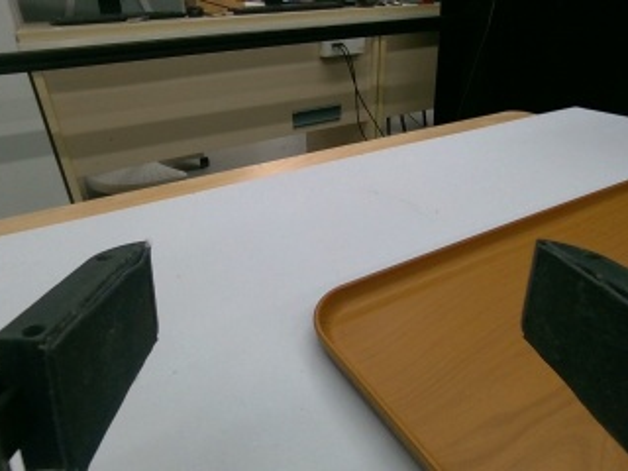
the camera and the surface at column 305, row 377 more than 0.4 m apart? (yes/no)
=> no
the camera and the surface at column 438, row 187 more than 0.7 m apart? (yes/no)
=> no
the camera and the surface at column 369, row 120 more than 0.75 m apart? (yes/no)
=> yes
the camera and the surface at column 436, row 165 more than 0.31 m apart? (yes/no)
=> yes
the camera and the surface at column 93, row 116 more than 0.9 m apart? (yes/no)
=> yes
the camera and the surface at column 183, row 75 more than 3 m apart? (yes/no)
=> no
